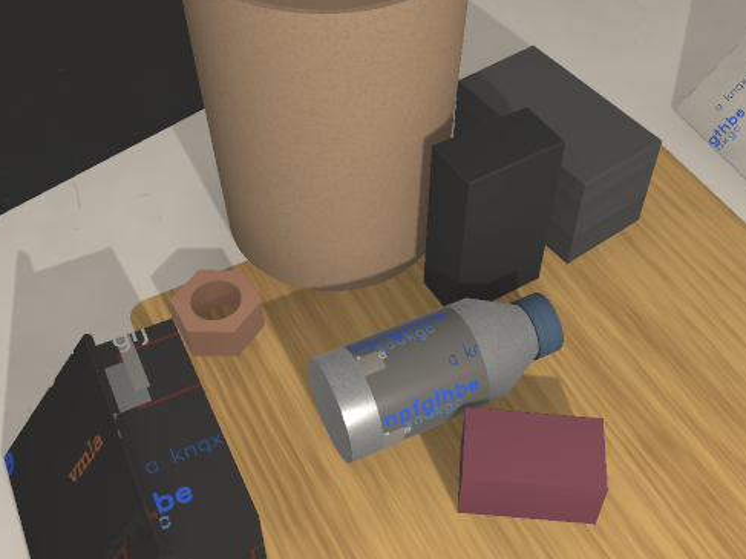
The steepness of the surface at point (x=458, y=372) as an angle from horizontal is 45 deg.
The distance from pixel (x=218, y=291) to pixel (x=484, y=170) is 6.1 in.
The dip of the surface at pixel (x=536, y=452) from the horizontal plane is 0 deg.
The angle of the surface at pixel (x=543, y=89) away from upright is 90 deg.
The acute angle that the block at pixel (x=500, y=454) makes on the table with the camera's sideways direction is 6 deg.
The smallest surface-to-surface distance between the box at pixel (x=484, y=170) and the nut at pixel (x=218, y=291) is 3.4 in.
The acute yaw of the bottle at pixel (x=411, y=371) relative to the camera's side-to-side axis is 25 deg.
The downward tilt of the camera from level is 51 deg.
